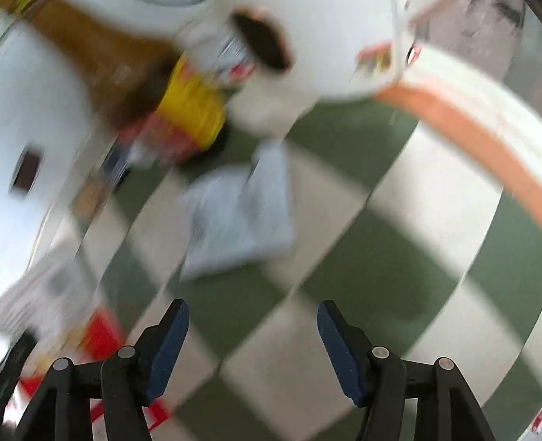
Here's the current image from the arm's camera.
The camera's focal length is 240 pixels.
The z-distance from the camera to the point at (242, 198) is 16.6 cm.
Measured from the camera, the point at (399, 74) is 14.9 cm away.
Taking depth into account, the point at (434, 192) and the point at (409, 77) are 10.4 cm apart.
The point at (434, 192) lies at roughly 12.2 cm from the camera.
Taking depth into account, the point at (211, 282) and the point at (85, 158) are 28.9 cm apart.
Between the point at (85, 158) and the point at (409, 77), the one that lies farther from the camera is the point at (85, 158).
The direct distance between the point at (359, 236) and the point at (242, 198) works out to 8.2 cm.
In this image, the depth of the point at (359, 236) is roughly 13.2 cm.
